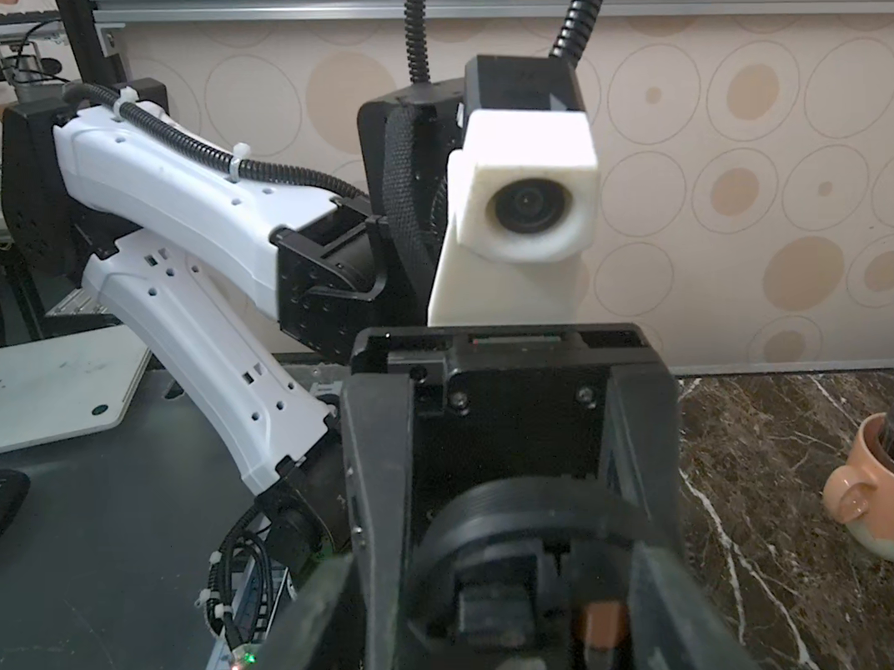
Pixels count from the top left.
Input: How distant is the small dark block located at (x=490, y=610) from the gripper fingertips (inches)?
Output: Distance is 0.4 inches.
